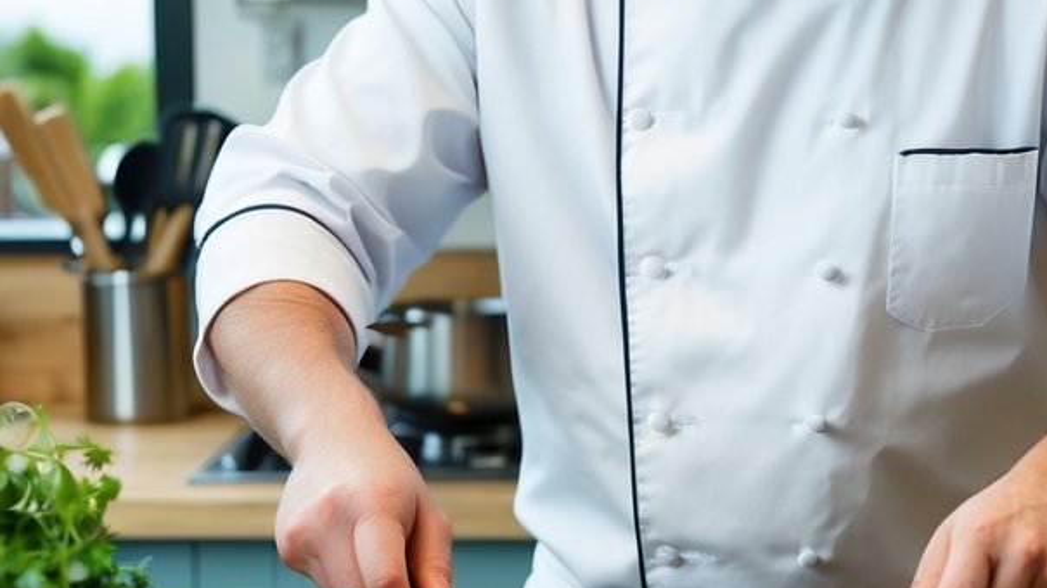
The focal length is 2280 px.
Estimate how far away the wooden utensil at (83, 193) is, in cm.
305.1
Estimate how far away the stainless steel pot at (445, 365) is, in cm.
288.9
